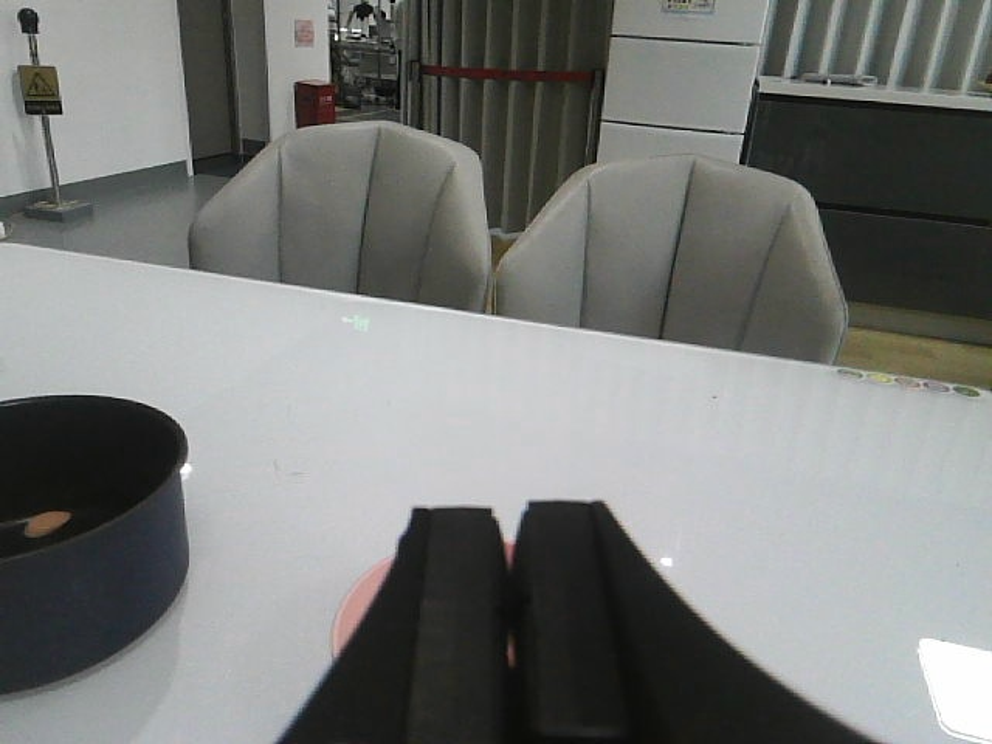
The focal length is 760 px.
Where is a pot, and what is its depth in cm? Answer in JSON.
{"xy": [79, 589], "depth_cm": 36.9}
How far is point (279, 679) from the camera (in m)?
0.40
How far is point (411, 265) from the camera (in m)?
1.22
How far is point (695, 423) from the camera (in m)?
0.70
